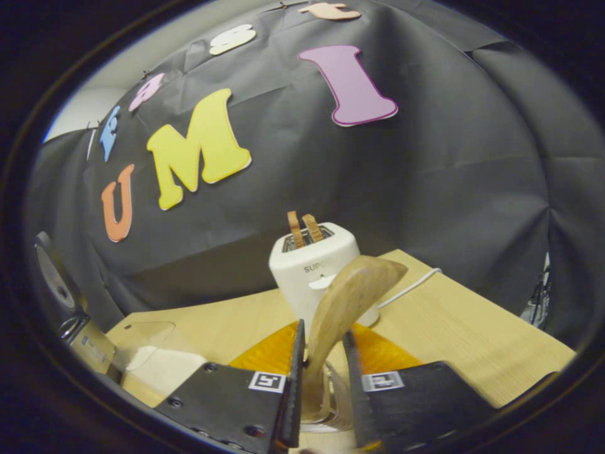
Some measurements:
1. Is the spot at (201, 130) less than 250 millimeters out from the lens?
No
2. The spot at (243, 262) — depth? [millimetres] Roughly is fine.
561 millimeters
3. Say which is nearer to the lens: the spot at (234, 344) or the spot at (394, 232).
The spot at (234, 344)
4. Camera-to-spot at (435, 234) range? [millimetres] Roughly is fine.
467 millimeters
5. Estimate how far the spot at (201, 130) lies from the spot at (243, 262) in the physical scene. [millimetres] Roughly is fine.
462 millimeters
6. camera to the spot at (470, 250) distance pls
[millimetres] Roughly is fine.
429 millimeters
7. Tell me the distance from the camera to the spot at (205, 339). [millimetres] Roughly is fine.
366 millimeters
8. What's the straight distance from the spot at (234, 344) over to the spot at (205, 339)? [millimetres] Roughly is fine.
104 millimeters
